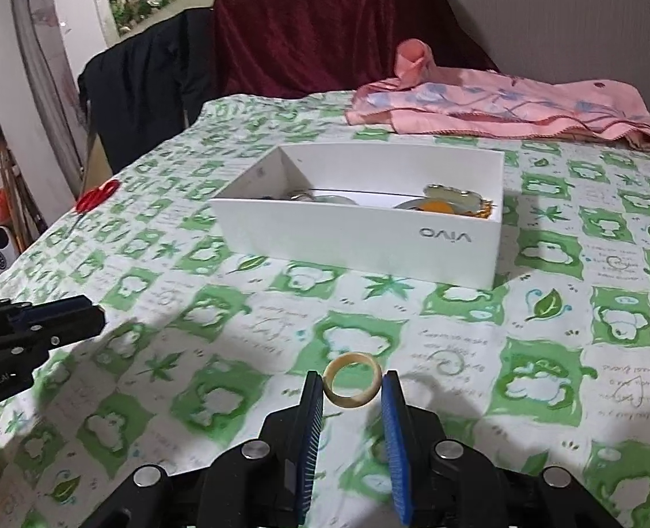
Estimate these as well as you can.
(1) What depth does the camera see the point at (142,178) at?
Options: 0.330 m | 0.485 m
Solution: 0.485 m
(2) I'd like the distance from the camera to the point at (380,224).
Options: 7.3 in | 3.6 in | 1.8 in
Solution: 7.3 in
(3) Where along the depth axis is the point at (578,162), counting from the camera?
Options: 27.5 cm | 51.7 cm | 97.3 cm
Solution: 27.5 cm
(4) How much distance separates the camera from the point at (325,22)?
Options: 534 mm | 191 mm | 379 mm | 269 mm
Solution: 534 mm
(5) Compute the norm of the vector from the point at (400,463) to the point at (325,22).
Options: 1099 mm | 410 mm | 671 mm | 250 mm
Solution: 671 mm
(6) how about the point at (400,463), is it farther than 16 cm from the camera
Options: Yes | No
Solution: No
